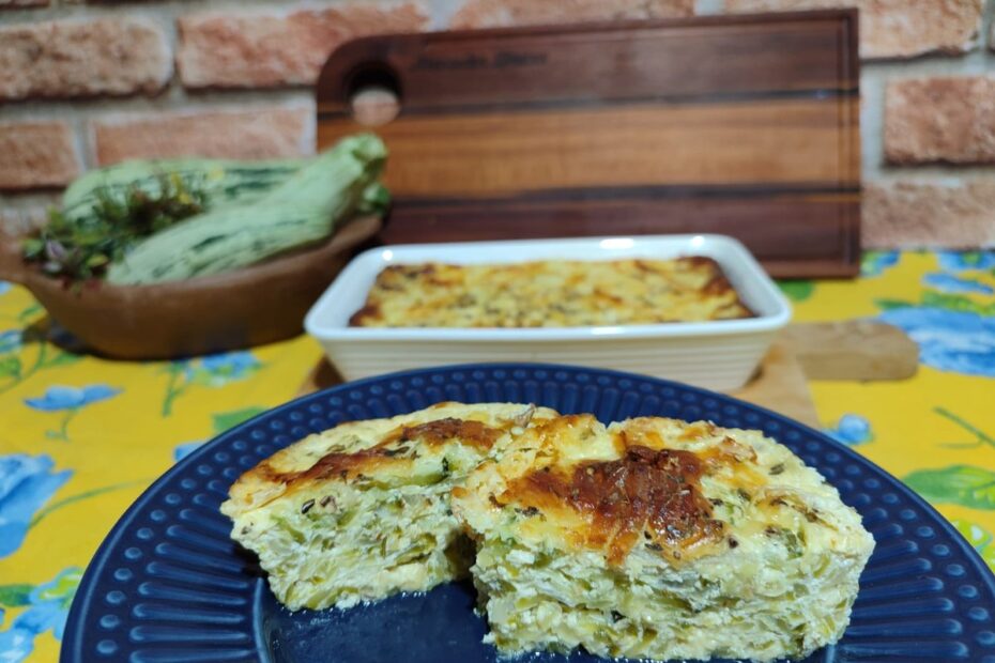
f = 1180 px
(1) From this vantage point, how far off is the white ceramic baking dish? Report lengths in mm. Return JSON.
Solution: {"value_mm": 617}
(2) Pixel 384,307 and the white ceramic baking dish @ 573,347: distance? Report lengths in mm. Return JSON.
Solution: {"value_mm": 124}
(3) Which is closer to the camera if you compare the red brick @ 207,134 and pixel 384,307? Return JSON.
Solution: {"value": "pixel 384,307"}
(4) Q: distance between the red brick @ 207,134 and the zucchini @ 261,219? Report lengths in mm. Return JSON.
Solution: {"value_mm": 181}
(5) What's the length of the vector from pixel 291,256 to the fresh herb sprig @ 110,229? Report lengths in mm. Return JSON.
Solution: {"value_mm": 109}
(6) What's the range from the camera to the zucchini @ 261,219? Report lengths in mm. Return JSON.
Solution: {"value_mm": 701}
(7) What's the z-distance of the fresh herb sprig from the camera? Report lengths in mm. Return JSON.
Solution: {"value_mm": 709}
